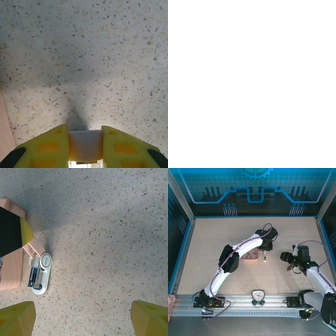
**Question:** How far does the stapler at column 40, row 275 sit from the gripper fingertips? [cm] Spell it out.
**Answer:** fifteen centimetres

